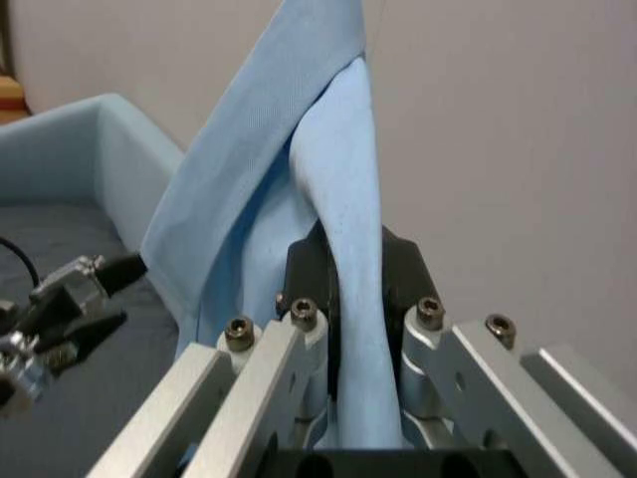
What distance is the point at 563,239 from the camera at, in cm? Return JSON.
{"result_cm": 48.6}
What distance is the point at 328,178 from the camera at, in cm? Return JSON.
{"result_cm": 12.3}
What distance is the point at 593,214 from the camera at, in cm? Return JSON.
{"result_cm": 46.1}
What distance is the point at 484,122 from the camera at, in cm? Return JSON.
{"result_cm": 53.6}
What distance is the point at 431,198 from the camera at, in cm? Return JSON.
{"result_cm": 60.7}
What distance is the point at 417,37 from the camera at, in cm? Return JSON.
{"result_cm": 58.8}
